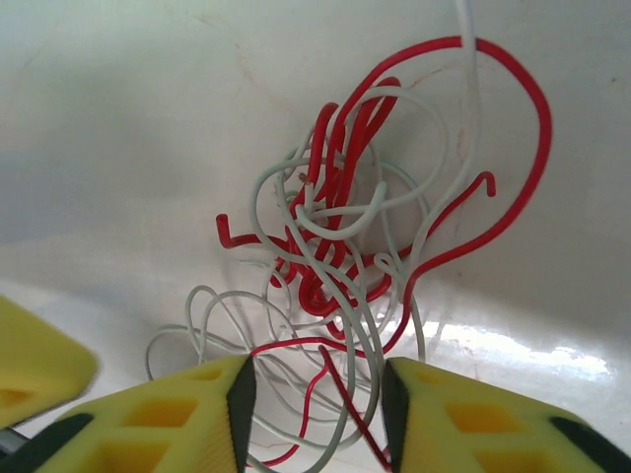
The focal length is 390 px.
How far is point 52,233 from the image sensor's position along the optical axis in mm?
208

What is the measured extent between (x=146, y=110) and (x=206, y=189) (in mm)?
42

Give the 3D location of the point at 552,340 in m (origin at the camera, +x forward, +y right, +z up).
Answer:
(0.107, 0.067, -0.029)

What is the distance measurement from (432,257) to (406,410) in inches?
2.07

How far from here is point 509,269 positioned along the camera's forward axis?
0.354 ft

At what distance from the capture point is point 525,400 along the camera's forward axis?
71 millimetres

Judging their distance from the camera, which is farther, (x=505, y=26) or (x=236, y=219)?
(x=236, y=219)

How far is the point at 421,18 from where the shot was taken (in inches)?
4.05

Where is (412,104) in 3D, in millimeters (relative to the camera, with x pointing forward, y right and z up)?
(110, 28, 37)

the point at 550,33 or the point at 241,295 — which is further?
the point at 241,295

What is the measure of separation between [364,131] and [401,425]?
0.071 meters

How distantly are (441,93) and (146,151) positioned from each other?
0.119 meters

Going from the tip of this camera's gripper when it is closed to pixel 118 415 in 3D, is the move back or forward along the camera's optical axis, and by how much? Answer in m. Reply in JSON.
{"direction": "back", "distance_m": 0.030}

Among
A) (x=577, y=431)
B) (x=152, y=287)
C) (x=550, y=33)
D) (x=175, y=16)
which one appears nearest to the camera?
(x=577, y=431)

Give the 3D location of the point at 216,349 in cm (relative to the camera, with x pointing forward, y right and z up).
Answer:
(17.1, -4.3, -5.0)

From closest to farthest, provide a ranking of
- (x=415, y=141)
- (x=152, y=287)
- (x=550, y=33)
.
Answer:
1. (x=550, y=33)
2. (x=415, y=141)
3. (x=152, y=287)

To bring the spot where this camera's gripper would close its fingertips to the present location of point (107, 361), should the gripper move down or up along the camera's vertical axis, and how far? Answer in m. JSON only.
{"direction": "down", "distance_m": 0.036}

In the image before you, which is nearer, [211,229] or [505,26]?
[505,26]

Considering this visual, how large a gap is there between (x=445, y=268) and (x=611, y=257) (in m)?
0.041

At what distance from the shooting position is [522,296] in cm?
10.8

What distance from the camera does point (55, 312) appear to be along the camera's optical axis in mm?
227

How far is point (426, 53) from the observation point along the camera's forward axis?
10.4cm

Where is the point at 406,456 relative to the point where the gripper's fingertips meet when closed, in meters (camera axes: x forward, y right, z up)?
(-0.018, 0.017, -0.010)

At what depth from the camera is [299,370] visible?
0.151 m

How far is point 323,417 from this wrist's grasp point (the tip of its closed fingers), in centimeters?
6.9

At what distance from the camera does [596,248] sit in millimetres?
97

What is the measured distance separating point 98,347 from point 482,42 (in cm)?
23.0
